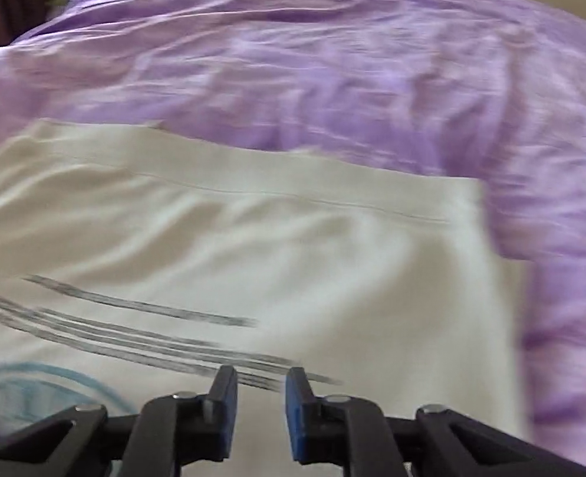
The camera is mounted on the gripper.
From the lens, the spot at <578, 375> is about 232 mm away.
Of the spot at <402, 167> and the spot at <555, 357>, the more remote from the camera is the spot at <402, 167>.
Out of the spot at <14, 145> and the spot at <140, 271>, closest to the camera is the spot at <140, 271>.
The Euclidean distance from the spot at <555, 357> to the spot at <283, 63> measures 460 mm.
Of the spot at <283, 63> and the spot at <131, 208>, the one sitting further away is the spot at <283, 63>.
